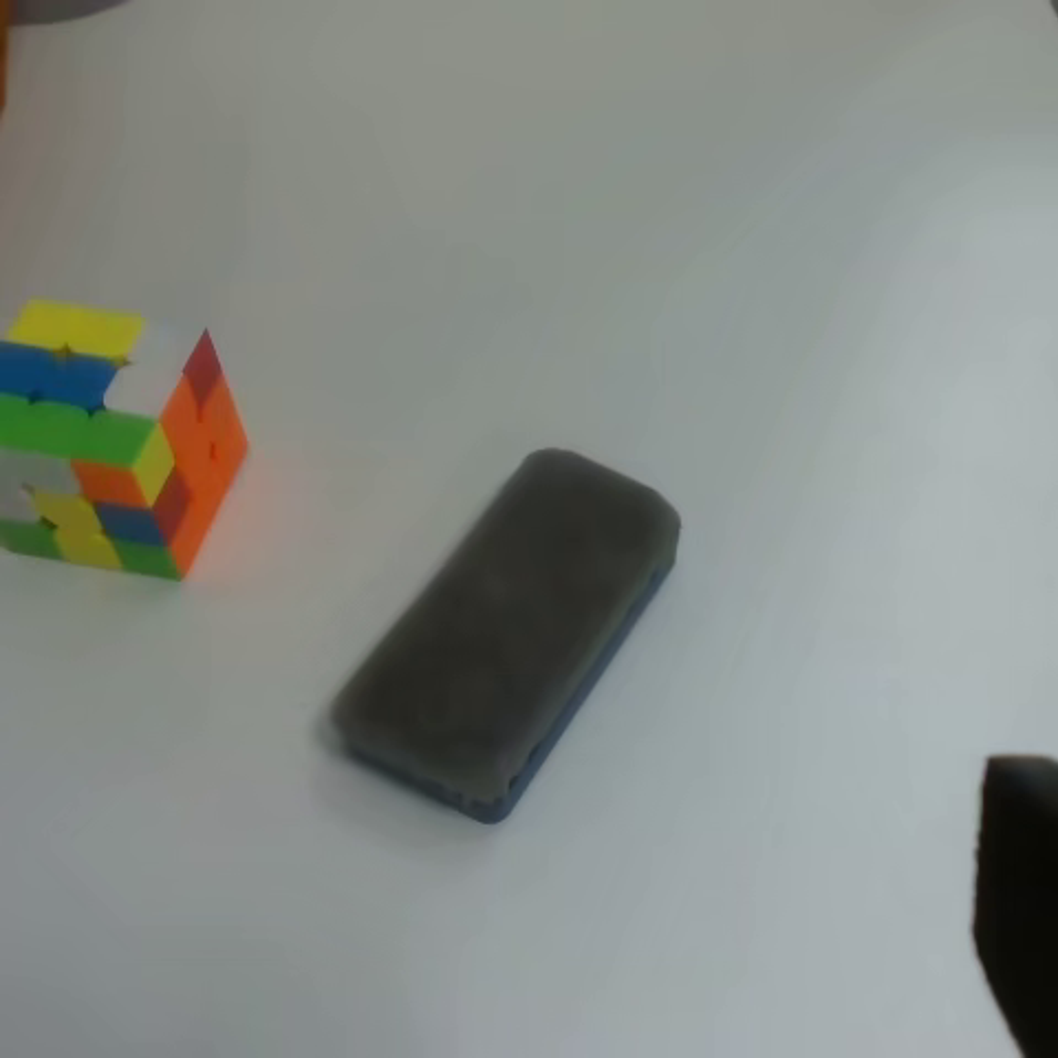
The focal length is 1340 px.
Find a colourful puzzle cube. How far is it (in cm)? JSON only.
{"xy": [111, 441], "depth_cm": 33.5}
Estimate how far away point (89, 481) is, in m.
0.34
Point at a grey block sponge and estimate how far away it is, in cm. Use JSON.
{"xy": [510, 631], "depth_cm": 35.0}
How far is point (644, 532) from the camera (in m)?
0.37
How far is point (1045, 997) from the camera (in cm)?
10.6
